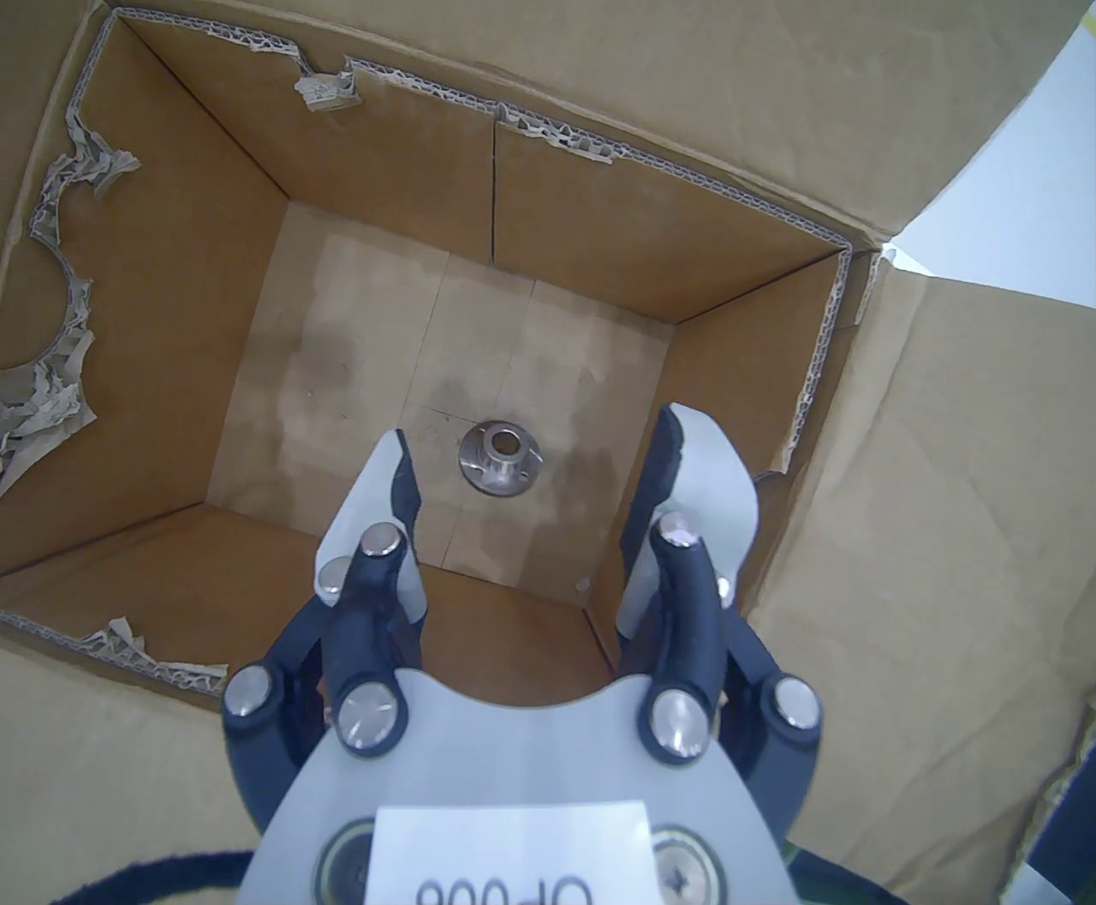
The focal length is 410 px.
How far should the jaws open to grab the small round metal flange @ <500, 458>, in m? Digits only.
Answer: 0.061
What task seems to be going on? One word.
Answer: Picking
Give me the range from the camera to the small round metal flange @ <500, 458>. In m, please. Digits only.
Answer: 0.302
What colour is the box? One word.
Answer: Brown
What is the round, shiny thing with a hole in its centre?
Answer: A metal flange
